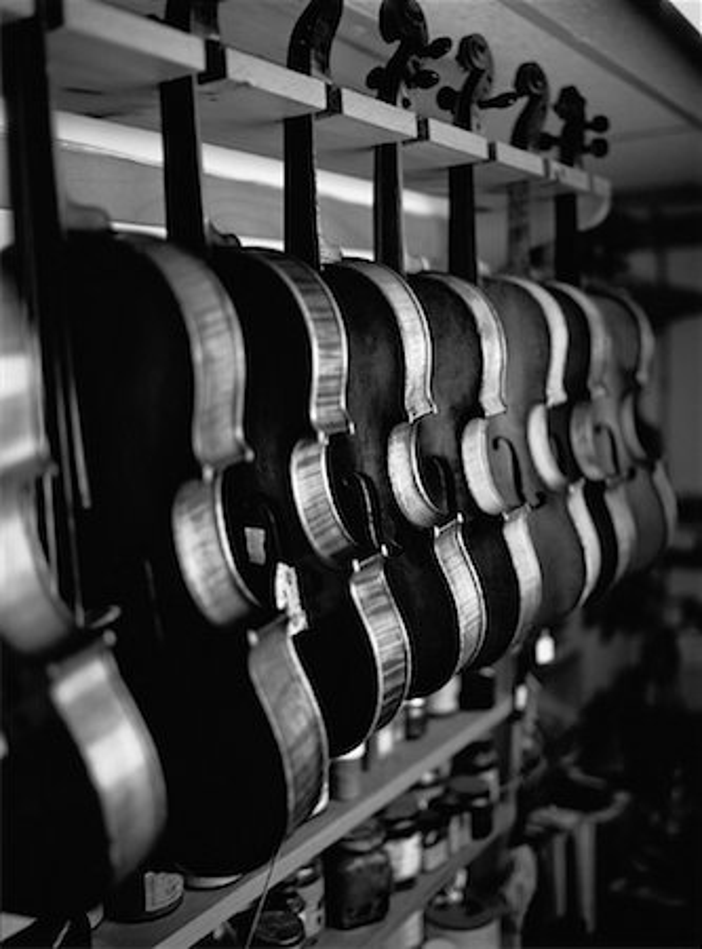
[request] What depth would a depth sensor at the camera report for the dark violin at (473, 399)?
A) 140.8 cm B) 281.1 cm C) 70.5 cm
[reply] A
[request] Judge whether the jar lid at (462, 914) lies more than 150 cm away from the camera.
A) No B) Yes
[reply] B
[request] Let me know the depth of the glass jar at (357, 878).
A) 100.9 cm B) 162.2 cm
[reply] B
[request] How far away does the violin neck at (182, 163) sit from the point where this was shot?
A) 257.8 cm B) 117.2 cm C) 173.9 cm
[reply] B
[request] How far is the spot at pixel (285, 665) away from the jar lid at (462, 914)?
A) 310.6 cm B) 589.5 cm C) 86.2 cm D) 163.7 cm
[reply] C
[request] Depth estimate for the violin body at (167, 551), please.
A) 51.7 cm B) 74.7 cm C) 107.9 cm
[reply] C
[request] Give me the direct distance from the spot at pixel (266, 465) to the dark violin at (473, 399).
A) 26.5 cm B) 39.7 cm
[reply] A
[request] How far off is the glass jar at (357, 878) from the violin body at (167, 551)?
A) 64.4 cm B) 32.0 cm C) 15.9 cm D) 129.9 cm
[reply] A
